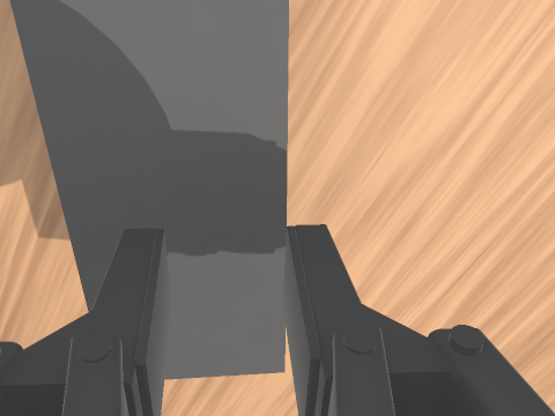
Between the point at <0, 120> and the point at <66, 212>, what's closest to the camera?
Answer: the point at <66, 212>
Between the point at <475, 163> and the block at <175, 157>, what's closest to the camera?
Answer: the block at <175, 157>
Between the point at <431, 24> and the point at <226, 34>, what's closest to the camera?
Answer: the point at <226, 34>
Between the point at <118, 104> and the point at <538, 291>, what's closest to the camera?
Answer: the point at <118, 104>
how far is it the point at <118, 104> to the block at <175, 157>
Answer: 1.6 centimeters
